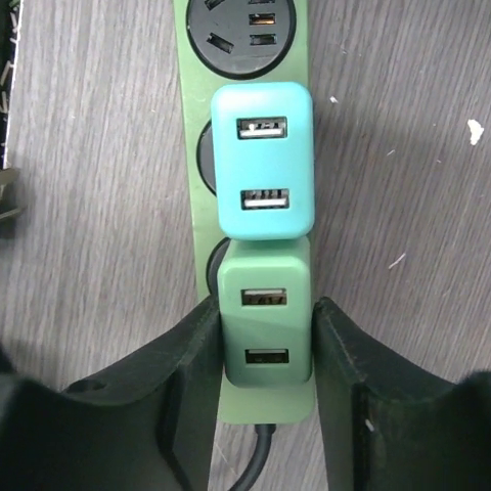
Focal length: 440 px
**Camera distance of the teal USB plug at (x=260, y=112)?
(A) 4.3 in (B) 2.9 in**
A

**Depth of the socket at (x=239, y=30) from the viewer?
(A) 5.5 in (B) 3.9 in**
A

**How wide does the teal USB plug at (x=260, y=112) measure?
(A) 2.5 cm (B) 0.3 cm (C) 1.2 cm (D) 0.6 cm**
A

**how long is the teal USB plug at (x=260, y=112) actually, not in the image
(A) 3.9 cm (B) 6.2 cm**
A

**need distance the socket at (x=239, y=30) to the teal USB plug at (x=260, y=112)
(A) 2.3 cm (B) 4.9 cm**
B

